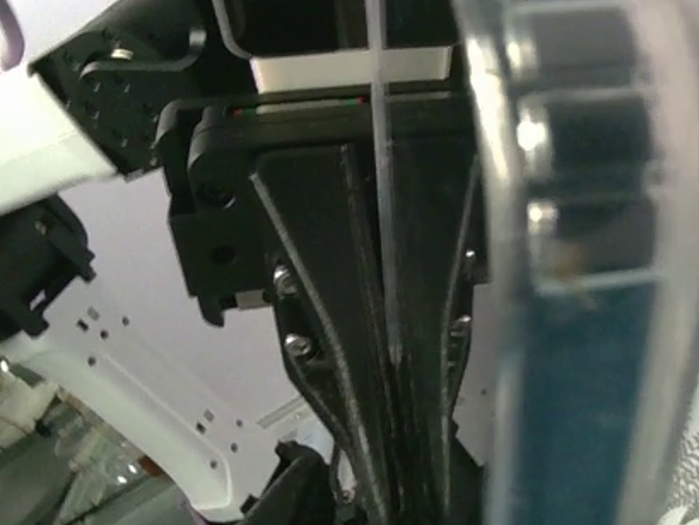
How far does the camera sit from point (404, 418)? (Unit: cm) 12.5 cm
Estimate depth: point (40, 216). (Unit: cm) 46.5 cm
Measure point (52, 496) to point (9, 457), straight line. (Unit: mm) 124 mm
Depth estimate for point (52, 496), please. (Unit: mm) 1564 mm
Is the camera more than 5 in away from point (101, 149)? yes
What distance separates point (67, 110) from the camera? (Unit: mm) 303 mm
